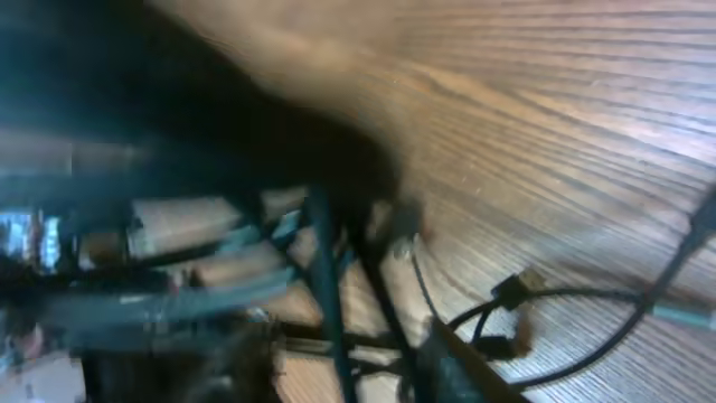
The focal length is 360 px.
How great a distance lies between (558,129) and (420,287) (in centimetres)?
14.3

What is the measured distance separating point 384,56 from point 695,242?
234mm

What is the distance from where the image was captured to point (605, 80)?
194 mm

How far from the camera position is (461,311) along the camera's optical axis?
25.1 centimetres

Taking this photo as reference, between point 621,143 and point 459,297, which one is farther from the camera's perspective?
point 459,297

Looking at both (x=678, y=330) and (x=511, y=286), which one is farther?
(x=511, y=286)

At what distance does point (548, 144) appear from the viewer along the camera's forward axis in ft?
0.700

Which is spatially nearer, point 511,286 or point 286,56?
point 511,286

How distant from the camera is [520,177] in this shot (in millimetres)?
224

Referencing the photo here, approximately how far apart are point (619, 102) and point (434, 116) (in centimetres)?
11.2

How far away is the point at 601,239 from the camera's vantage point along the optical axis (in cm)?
19.4

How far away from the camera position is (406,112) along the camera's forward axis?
28.5 centimetres

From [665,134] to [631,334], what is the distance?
102 mm

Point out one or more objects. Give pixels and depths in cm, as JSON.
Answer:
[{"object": "small plug", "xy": [515, 290], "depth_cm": 22.6}]

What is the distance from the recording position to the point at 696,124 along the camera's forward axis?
0.169m

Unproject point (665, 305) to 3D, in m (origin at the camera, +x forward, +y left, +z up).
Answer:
(0.176, -0.152, -0.052)

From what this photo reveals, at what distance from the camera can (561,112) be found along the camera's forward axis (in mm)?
209

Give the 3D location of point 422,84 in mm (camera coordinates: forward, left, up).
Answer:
(275, -51, 87)
